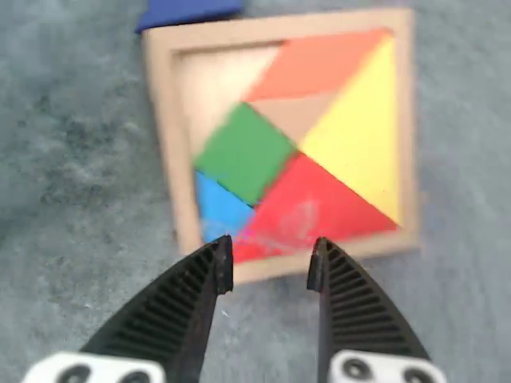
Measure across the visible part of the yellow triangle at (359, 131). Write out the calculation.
Physical size ≈ 4.9 cm
Edges: (307, 133), (397, 130)
Size in pixels = √((397 − 307)² + (133 − 130)²) = 90 px
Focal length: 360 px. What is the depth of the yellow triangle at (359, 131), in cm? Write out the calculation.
Depth = focal length × physical size / size in pixels = 360 × 4.9 / 90 = 19.6 cm
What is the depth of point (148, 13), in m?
0.164
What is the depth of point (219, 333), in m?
0.191
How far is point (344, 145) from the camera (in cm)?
18.5
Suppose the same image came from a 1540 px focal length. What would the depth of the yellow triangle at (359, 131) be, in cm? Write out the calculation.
Depth = focal length × physical size / size in pixels = 1540 × 4.9 / 90 = 83.8 cm
